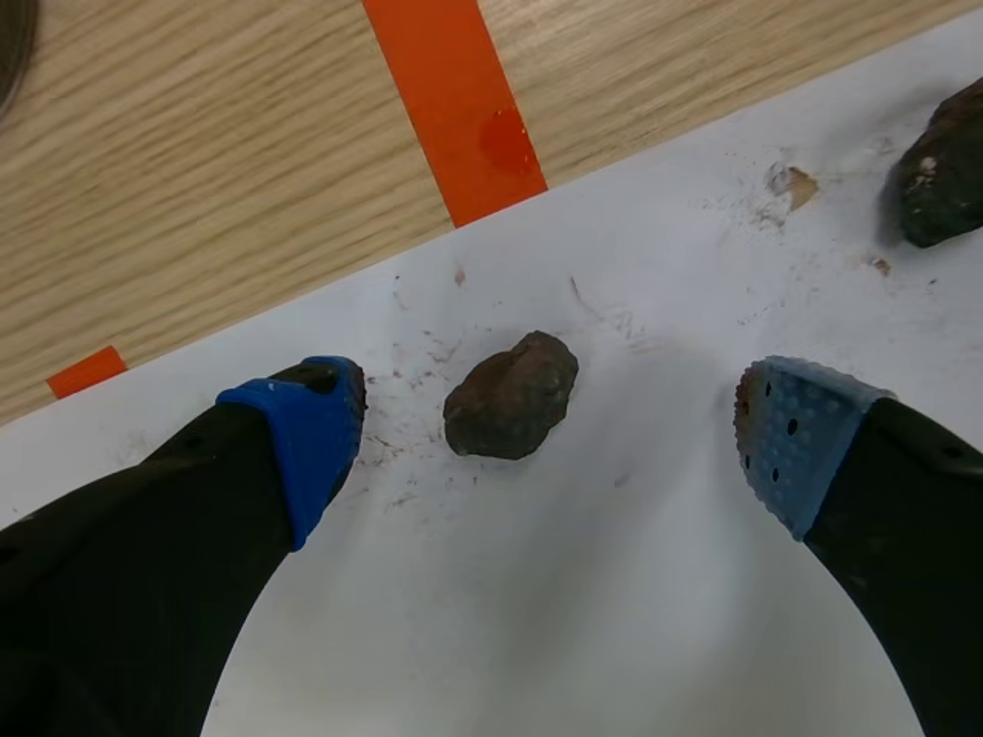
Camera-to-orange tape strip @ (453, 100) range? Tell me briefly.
It's about 5 inches away.
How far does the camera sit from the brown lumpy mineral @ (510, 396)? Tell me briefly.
That's 4 inches.
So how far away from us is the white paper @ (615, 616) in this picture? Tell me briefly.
I'd say 6 inches.
